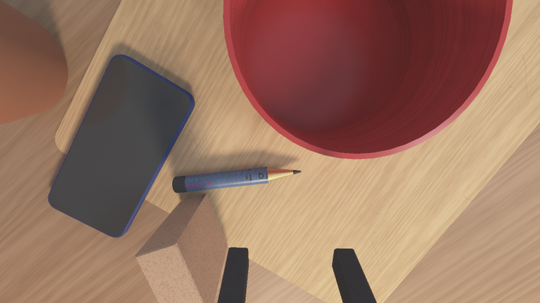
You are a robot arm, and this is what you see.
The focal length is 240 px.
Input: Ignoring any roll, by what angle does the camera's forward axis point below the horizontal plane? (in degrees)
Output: Approx. 79 degrees.
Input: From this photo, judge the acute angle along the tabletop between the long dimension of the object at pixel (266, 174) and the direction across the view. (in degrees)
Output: Approx. 6 degrees.
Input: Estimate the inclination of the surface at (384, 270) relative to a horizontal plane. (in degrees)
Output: Approx. 0 degrees.
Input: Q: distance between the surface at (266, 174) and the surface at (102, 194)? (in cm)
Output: Approx. 14.4 centimeters.
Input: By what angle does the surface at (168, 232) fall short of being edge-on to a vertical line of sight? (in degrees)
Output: Approx. 0 degrees.
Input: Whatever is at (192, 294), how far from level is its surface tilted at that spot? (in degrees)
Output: Approx. 0 degrees.
